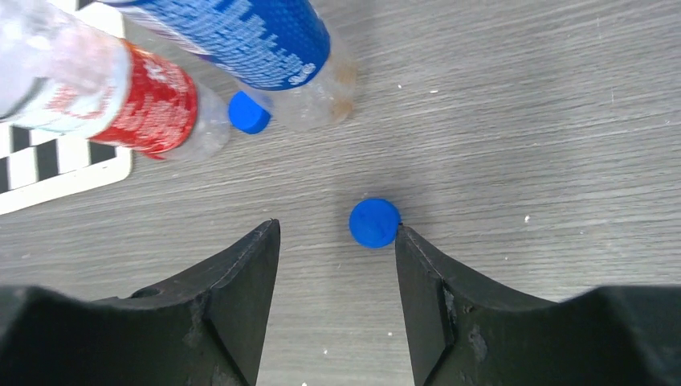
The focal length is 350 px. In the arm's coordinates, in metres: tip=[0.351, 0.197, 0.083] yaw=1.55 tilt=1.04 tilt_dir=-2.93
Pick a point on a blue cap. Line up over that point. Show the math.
Blue cap: at (374, 216)
Where the gripper would land: (373, 233)
Offset right in the picture ~ 0.001 m
Offset up in the picture ~ 0.010 m
Picture right, in the arm's axes = (cos(yaw), sin(yaw)) = (cos(1.55), sin(1.55)) = (0.021, 1.000)
Picture up, in the arm's axes = (-sin(yaw), cos(yaw)) = (-1.000, 0.021)
Move = offset right * picture right + offset up * picture up = 0.001 * (0.021, 1.000) + 0.010 * (-1.000, 0.021) = (-0.010, 0.001) m
Goal = tip + move = (0.351, 0.197) + (-0.010, 0.001) = (0.341, 0.198) m
Length of the move = sqrt((-0.010)**2 + 0.001**2) = 0.010 m
Already lined up (within 0.02 m)? 0.010 < 0.02, so yes
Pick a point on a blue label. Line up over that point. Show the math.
Blue label: at (263, 39)
Where the gripper would land: (373, 233)
Offset right in the picture ~ -0.016 m
Offset up in the picture ~ 0.073 m
Picture right, in the arm's axes = (cos(yaw), sin(yaw)) = (cos(1.55), sin(1.55)) = (0.021, 1.000)
Picture up, in the arm's axes = (-sin(yaw), cos(yaw)) = (-1.000, 0.021)
Move = offset right * picture right + offset up * picture up = -0.016 * (0.021, 1.000) + 0.073 * (-1.000, 0.021) = (-0.073, -0.014) m
Goal = tip + move = (0.351, 0.197) + (-0.073, -0.014) = (0.278, 0.183) m
Length of the move = sqrt((-0.073)**2 + (-0.014)**2) = 0.074 m
Already lined up (within 0.02 m)? 0.074 >= 0.02, so no
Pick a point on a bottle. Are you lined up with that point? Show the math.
Bottle: at (91, 88)
Where the gripper would land: (373, 233)
Offset right in the picture ~ -0.102 m
Offset up in the picture ~ 0.064 m
Picture right, in the arm's axes = (cos(yaw), sin(yaw)) = (cos(1.55), sin(1.55)) = (0.021, 1.000)
Picture up, in the arm's axes = (-sin(yaw), cos(yaw)) = (-1.000, 0.021)
Move = offset right * picture right + offset up * picture up = -0.102 * (0.021, 1.000) + 0.064 * (-1.000, 0.021) = (-0.066, -0.101) m
Goal = tip + move = (0.351, 0.197) + (-0.066, -0.101) = (0.285, 0.096) m
Length of the move = sqrt((-0.066)**2 + (-0.101)**2) = 0.121 m
Lined up (within 0.02 m)? 0.121 >= 0.02, so no
